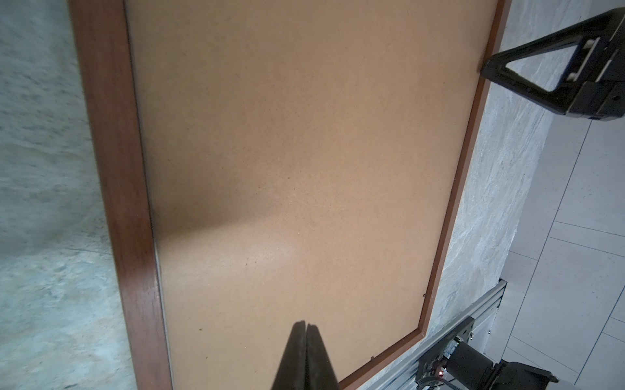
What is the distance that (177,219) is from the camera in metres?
0.113

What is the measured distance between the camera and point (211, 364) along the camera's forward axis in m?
0.146

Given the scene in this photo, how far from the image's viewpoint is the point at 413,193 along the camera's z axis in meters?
0.223

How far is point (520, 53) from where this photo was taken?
0.215 meters

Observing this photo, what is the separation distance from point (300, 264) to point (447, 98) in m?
0.207

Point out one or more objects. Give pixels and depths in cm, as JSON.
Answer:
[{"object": "plain brown backing board", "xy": [304, 152], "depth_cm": 14.1}]

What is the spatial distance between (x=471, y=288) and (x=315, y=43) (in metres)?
0.533

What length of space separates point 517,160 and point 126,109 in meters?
0.574

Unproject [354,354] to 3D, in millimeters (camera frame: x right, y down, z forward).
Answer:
(58, 157, 245)

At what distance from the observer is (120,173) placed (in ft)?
0.299

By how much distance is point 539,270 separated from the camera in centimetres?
53.1

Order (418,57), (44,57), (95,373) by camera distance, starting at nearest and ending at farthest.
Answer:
(44,57), (95,373), (418,57)

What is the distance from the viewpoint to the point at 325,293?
188 millimetres

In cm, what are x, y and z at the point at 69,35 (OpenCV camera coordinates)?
(-8.7, -6.0, 8.2)

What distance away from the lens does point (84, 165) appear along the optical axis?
93mm

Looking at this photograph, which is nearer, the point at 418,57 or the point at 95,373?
the point at 95,373

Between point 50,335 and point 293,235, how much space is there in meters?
0.128

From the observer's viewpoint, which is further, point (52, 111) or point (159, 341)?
point (159, 341)
